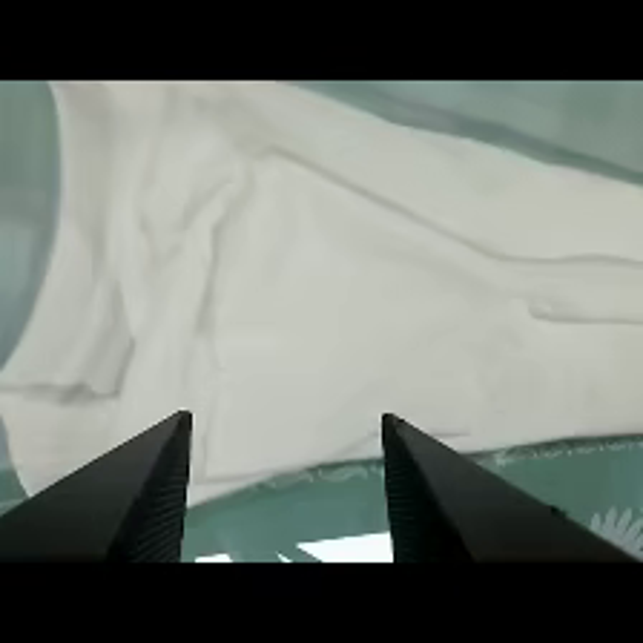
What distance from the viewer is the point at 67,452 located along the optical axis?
0.297 m

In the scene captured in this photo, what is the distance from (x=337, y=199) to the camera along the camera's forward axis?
0.327 m

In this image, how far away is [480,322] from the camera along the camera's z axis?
15.63 inches

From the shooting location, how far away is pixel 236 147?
0.296 m

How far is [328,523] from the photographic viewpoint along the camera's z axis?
38.1 centimetres

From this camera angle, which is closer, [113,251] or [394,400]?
[113,251]

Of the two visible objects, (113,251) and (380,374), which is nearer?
(113,251)

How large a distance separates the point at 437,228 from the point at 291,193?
0.297 ft

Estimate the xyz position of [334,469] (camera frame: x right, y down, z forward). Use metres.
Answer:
(0.019, 0.074, 0.373)

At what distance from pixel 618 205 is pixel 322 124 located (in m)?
0.222

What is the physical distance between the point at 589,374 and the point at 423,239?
0.180m

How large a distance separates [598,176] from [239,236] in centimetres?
23.7

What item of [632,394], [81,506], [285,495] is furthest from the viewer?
[632,394]

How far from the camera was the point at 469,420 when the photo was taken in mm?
414

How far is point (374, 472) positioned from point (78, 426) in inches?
6.65

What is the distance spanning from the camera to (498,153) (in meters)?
0.370

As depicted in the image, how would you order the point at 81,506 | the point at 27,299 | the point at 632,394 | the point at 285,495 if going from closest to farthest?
the point at 81,506
the point at 27,299
the point at 285,495
the point at 632,394

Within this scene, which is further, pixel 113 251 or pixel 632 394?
pixel 632 394

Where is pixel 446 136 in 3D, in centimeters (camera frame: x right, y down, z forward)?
(7.4, -10.0, 34.9)

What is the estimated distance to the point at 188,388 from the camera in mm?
317

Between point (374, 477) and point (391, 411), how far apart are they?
0.130ft

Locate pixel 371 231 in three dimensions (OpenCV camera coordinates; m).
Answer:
(0.036, -0.051, 0.342)

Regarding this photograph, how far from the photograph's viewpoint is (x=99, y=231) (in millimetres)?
278
